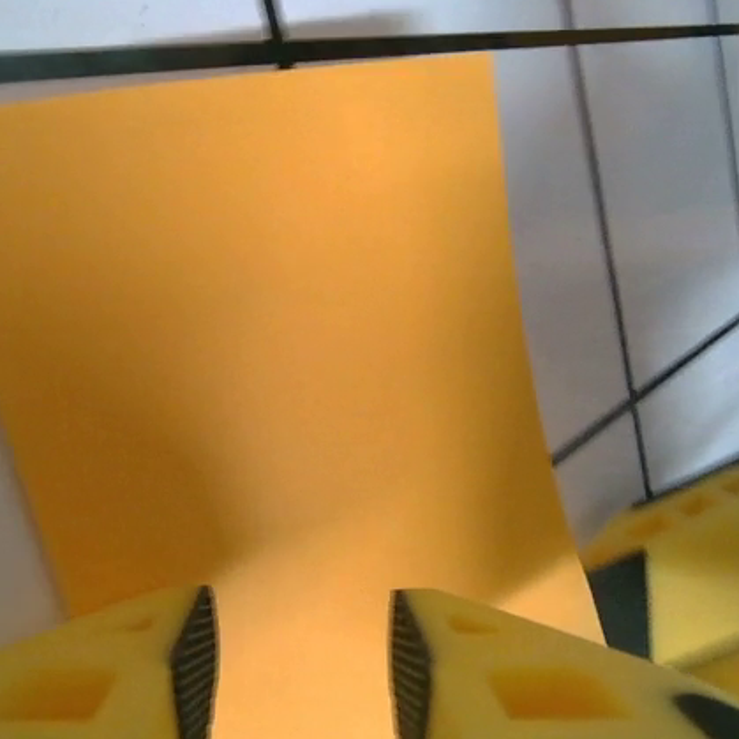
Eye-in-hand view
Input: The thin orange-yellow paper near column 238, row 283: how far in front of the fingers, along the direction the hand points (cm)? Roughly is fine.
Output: around 4 cm
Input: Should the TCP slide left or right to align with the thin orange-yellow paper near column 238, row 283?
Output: left
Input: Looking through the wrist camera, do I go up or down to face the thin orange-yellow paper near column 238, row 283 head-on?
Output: up
